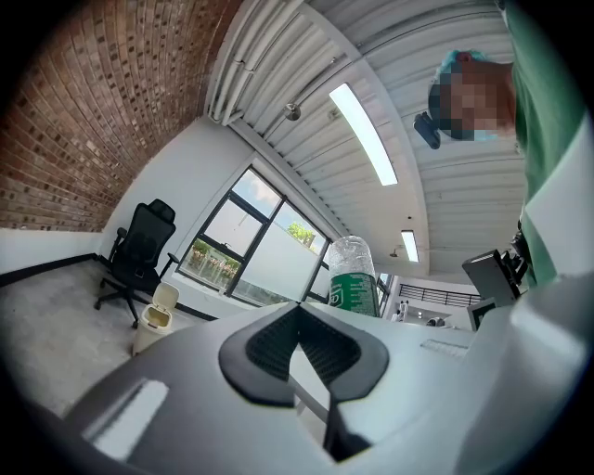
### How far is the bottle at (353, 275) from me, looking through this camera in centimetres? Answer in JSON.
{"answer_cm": 16}

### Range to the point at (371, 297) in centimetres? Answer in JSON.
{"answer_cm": 14}

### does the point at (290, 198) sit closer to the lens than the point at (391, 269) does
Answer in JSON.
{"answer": true}

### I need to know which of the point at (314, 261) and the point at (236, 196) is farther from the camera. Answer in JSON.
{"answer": "point at (314, 261)"}

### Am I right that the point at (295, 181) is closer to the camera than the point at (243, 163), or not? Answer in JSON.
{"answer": false}

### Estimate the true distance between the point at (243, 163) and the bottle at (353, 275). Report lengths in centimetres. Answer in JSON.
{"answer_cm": 238}

